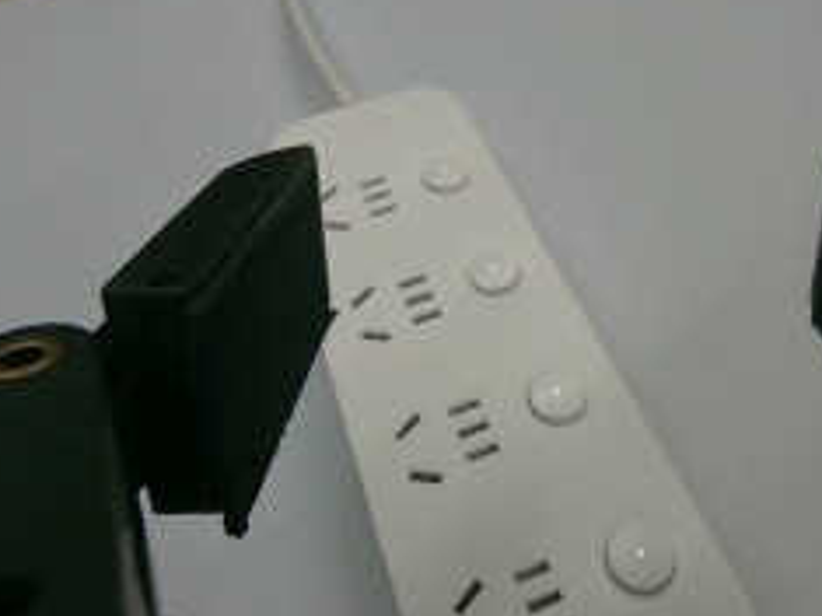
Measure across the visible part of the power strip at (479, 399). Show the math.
True size ≈ 6.6 cm
Edge pixels: (351, 437), (609, 361)
Apparent size = √((609 - 351)² + (437 - 361)²) = 269 px
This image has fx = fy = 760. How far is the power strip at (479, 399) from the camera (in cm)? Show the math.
Depth = focal length · true size / apparent size = 760 · 6.6 / 269 = 18.6 cm
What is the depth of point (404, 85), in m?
0.323
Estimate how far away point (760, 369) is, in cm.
22.7
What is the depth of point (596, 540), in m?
0.164
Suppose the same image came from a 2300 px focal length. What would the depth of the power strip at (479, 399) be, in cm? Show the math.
Depth = focal length · true size / apparent size = 2300 · 6.6 / 269 = 56.4 cm
